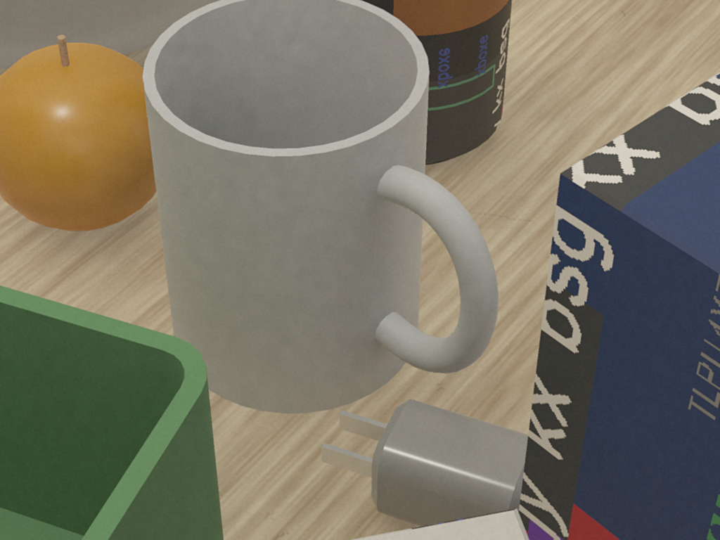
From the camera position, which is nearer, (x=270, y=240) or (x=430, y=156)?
(x=270, y=240)

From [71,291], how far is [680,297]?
293 millimetres

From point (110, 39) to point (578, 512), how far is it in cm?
34.1

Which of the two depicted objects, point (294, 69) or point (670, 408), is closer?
point (670, 408)

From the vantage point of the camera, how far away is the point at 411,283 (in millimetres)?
425

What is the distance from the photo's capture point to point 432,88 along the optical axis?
19.07 inches

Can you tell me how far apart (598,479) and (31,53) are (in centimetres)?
28.8

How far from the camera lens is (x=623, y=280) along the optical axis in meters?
0.216

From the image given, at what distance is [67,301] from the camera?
464mm

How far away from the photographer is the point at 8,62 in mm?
525

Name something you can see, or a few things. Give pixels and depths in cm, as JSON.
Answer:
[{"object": "mug", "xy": [306, 223], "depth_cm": 38.1}]

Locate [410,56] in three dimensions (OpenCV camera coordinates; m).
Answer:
(0.014, -0.058, 0.403)

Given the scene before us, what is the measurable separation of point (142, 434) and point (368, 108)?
0.131 meters

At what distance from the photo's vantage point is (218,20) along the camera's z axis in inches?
16.38

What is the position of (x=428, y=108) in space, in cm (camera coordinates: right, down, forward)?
(2.3, -5.4, 49.0)

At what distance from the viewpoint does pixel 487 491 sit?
0.377 metres

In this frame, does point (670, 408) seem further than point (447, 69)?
No

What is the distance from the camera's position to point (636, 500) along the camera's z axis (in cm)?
24.0
